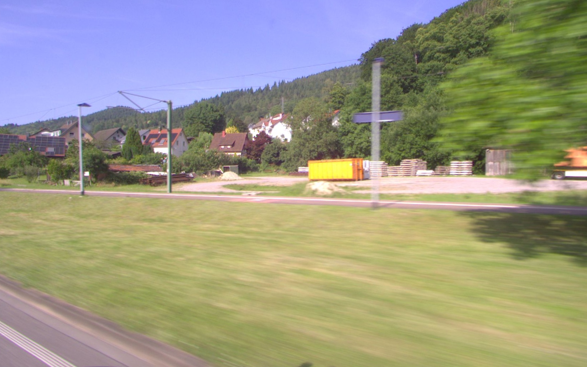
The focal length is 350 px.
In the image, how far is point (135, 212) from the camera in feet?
47.4

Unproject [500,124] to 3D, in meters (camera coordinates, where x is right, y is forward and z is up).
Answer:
(3.31, 5.48, 0.90)

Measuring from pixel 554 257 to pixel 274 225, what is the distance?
718 centimetres

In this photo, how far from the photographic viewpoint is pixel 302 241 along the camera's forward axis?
8.65 m

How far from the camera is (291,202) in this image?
1326cm

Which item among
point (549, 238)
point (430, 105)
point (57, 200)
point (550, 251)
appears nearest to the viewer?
point (550, 251)

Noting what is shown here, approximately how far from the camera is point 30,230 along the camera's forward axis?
1075cm

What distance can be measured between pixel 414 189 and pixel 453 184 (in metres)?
5.61

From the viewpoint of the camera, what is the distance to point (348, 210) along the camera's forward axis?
37.0 ft

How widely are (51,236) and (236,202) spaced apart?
6.05 m

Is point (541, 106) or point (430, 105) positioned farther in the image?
point (430, 105)

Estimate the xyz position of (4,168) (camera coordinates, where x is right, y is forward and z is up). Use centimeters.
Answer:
(-5748, 7125, 283)

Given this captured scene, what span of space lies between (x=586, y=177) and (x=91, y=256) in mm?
43059

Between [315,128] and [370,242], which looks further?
[315,128]

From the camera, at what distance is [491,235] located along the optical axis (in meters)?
8.56

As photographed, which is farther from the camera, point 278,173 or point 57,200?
point 278,173

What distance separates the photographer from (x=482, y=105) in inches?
209

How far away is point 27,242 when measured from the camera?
318 inches

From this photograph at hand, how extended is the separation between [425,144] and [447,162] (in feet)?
15.6

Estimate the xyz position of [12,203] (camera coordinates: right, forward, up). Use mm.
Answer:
(-15252, 19486, -1051)

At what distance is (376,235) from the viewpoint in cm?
922

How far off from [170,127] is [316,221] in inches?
816

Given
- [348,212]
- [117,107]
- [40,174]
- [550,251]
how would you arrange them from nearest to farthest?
[550,251]
[348,212]
[117,107]
[40,174]
